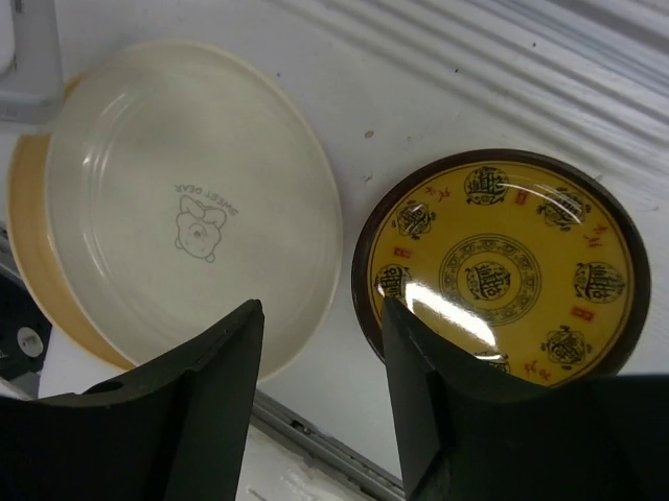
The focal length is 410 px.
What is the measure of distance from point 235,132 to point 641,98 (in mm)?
221

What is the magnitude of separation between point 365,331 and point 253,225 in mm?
98

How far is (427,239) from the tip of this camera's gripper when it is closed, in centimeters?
10.8

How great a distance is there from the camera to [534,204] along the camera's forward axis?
21.5 cm

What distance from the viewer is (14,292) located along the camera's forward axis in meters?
0.365

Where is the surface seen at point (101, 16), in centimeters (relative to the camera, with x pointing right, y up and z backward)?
(-16.2, 16.5, -28.3)

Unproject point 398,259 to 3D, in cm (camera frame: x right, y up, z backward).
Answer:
(3.6, -0.3, -24.3)

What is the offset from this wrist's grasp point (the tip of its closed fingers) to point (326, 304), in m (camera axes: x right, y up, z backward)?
(-0.001, -0.012, -0.103)

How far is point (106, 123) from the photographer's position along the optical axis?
26.9cm

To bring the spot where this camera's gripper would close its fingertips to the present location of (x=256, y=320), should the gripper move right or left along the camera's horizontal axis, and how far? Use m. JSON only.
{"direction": "left", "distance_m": 0.021}

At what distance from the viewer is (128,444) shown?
0.054 meters

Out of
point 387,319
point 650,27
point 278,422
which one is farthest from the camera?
point 278,422

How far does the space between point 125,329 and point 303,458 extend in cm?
16.4

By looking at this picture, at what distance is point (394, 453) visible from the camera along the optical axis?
291mm

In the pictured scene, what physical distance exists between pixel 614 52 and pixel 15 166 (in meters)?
0.350

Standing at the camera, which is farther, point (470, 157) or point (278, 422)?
point (278, 422)

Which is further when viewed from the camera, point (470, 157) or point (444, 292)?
point (444, 292)

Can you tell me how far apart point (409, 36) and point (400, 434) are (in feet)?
0.692

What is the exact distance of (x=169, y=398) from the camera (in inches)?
2.63

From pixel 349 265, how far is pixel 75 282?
18.9cm

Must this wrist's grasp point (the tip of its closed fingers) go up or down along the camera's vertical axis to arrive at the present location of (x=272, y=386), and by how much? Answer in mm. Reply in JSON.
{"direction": "down", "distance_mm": 81}

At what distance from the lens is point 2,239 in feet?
1.160

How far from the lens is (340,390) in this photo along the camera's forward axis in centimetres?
29.3

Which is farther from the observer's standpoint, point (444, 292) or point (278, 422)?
point (278, 422)

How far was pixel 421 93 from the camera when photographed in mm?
235

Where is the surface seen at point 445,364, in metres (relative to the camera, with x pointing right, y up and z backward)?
(0.022, -0.023, -0.085)

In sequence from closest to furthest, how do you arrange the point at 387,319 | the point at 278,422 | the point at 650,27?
1. the point at 387,319
2. the point at 650,27
3. the point at 278,422
